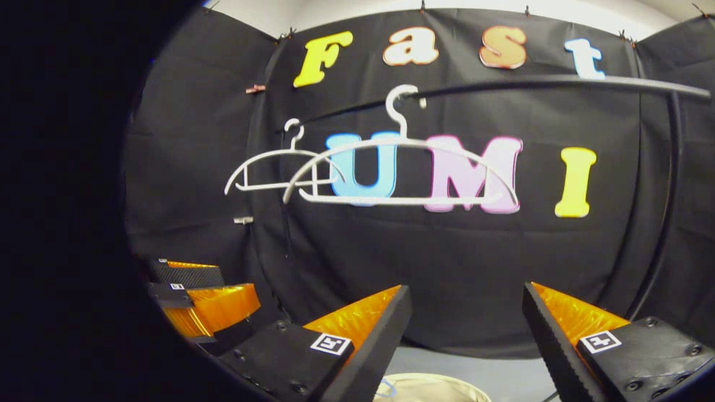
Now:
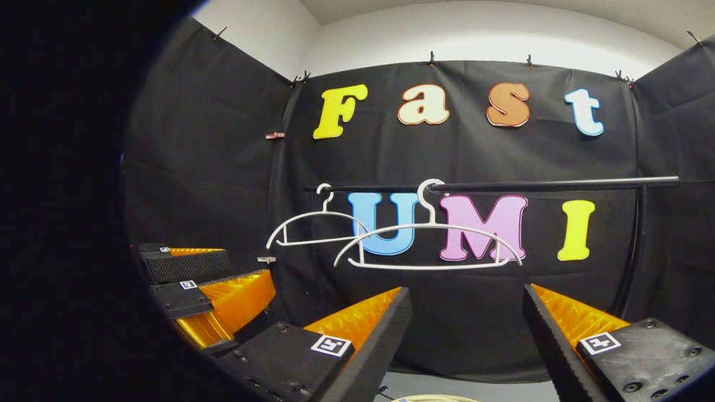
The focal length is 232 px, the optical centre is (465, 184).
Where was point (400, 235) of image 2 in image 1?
[380, 181]
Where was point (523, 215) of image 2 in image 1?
[517, 161]
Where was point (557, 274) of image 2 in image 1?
[555, 232]
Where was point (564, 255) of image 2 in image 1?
[562, 210]
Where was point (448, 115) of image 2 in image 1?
[437, 55]
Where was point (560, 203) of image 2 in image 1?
[558, 149]
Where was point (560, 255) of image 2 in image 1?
[558, 210]
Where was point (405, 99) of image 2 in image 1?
[392, 41]
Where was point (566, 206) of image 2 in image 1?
[565, 153]
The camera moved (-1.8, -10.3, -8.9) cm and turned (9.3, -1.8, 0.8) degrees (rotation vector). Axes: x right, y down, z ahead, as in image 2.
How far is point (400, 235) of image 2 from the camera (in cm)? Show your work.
In image 1: (380, 181)
Lens distortion: too large to triangulate
Estimated depth ≈ 88.8 cm
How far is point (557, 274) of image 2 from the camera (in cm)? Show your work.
In image 1: (555, 232)
Lens distortion: too large to triangulate
Estimated depth ≈ 86.5 cm
